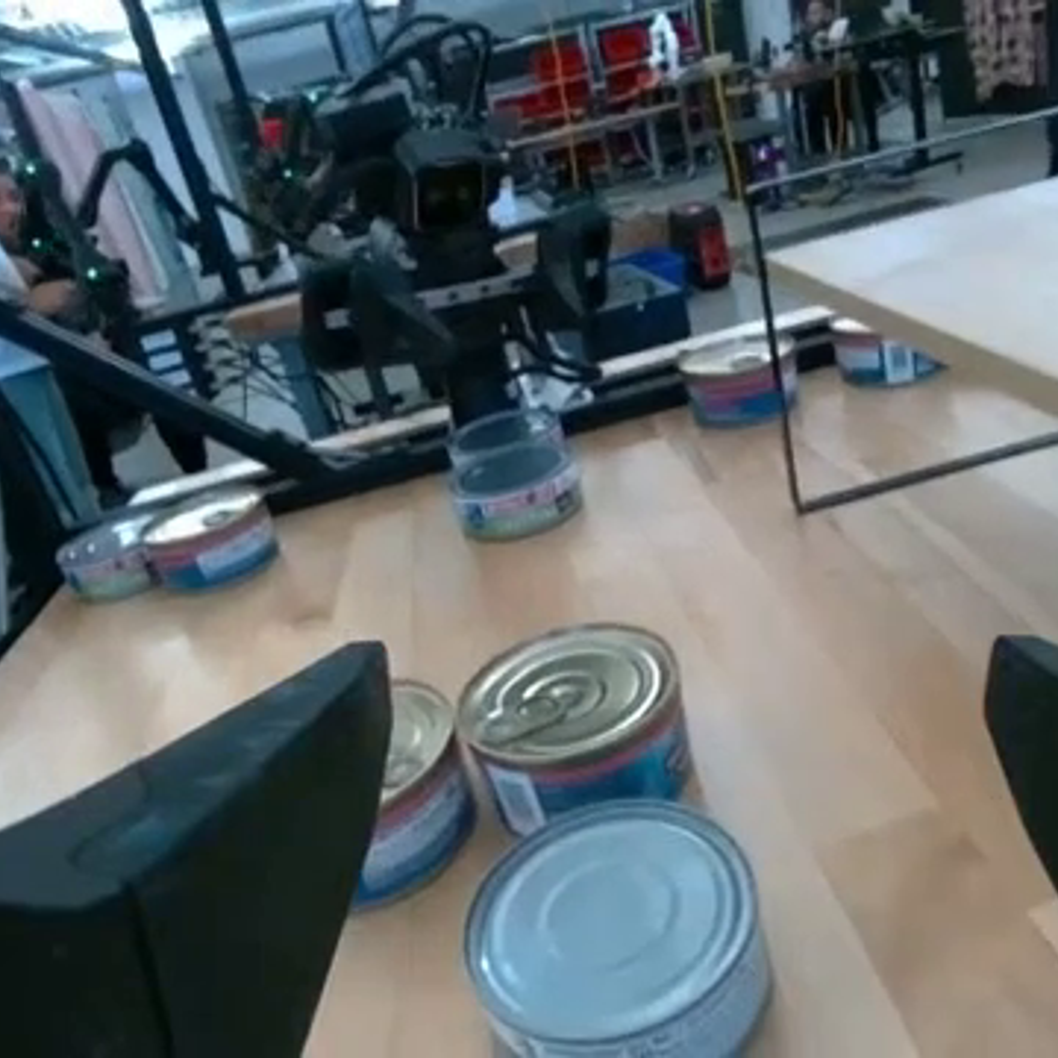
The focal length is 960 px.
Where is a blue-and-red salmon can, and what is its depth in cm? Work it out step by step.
Pixel: (213, 545)
Endpoints: (151, 560), (268, 521)
Apparent size = sqrt((268 - 151)^2 + (560 - 521)^2) = 123 px
Real size ≈ 7.8 cm
Distance from the camera = focal length * real size / apparent size = 960 * 7.8 / 123 = 60.9 cm
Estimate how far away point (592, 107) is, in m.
3.568
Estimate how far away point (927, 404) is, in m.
0.611
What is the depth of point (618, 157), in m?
3.641
